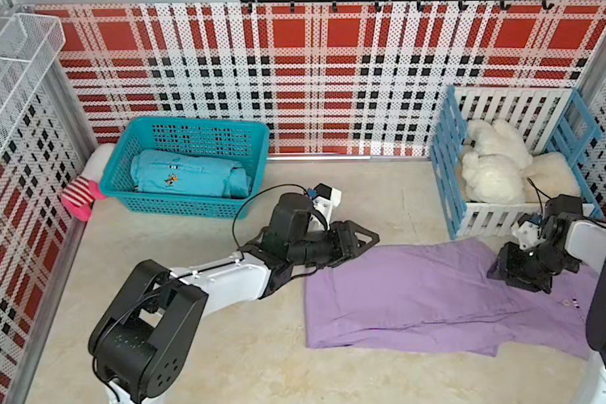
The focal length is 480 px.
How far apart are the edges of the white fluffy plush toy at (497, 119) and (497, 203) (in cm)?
24.2
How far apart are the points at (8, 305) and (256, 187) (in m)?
0.542
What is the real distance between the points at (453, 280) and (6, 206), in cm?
89.9
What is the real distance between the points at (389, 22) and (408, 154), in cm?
38.2
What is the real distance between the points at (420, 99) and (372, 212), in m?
0.301
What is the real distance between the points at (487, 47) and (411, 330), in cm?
62.3
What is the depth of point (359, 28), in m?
1.011
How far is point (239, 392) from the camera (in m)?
0.867
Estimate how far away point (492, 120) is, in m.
1.135
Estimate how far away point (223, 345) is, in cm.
92.5
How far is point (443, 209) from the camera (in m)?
1.126
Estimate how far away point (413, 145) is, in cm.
126.9
